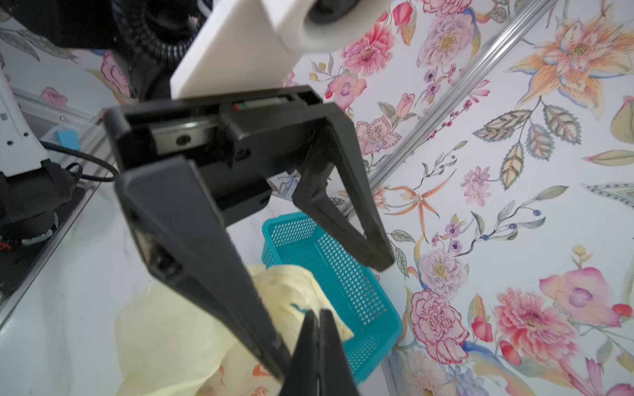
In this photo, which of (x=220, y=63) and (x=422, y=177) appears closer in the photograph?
(x=220, y=63)

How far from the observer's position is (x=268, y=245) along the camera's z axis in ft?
1.75

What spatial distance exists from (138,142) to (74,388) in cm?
44.6

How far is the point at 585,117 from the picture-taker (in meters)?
0.45

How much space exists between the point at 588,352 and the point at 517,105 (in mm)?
471

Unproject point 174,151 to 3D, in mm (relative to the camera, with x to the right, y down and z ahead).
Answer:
(-55, -17, 90)

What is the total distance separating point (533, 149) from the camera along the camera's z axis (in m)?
0.51

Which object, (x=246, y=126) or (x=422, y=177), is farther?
(x=422, y=177)

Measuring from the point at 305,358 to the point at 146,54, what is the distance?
14.8 cm

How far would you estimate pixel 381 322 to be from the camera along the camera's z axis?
618 millimetres

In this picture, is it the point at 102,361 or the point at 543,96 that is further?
the point at 543,96

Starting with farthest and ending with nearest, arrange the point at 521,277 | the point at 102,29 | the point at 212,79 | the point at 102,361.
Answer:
the point at 521,277, the point at 102,361, the point at 102,29, the point at 212,79

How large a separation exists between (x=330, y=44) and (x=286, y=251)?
62.8 centimetres

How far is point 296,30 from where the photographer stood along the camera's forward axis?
6.3 centimetres

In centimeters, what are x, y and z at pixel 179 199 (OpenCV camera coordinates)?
(-4.1, 0.0, 7.1)

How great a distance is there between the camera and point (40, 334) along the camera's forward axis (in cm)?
33.8

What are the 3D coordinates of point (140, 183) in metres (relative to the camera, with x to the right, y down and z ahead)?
(-0.050, -0.004, 0.066)

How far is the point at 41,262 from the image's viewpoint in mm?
381

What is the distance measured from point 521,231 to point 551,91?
0.29 m

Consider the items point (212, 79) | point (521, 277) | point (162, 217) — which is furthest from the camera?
point (521, 277)

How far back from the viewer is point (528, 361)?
1.436ft

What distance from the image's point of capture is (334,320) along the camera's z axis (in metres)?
0.09

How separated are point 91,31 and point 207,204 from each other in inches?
5.48
